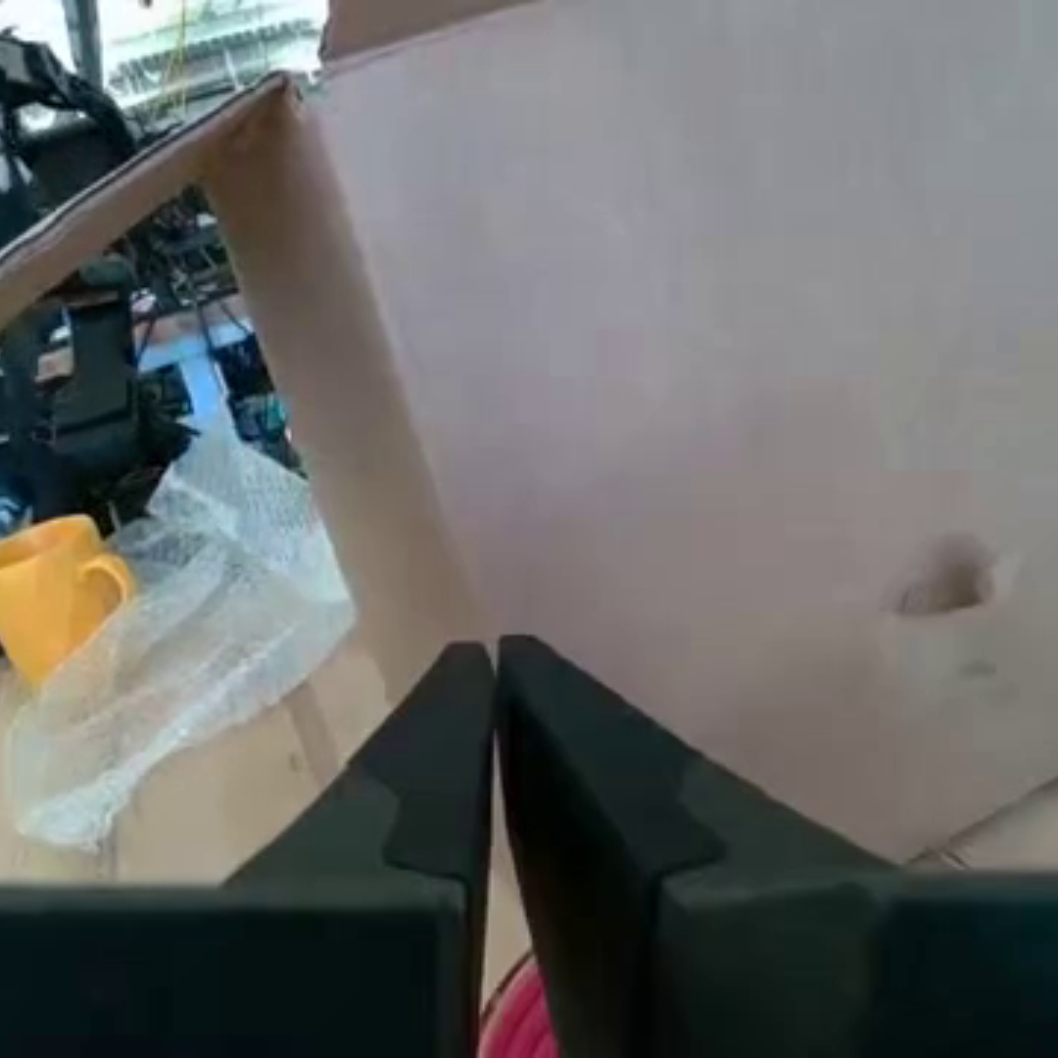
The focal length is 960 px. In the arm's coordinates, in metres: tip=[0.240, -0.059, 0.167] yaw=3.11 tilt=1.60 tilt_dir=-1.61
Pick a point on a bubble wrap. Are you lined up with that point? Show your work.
Bubble wrap: pixel (248, 645)
Going straight down, the gripper lands: below the picture
Offset right in the picture ≈ -0.147 m
Offset up in the picture ≈ 0.395 m
Picture right, in the arm's axes = (cos(yaw), sin(yaw)) = (cos(3.11), sin(3.11)) = (-1.000, 0.032)
Picture up, in the arm's axes = (-sin(yaw), cos(yaw)) = (-0.032, -1.000)
Move = offset right × picture right + offset up × picture up = -0.147 × (-1.000, 0.032) + 0.395 × (-0.032, -1.000) = (0.134, -0.400) m
Goal = tip + move = (0.240, -0.059) + (0.134, -0.400) = (0.374, -0.459) m
Length of the move = √(0.134² + (-0.400)²) = 0.422 m
Lined up (within 0.02 m)? 0.422 ≥ 0.02, so no
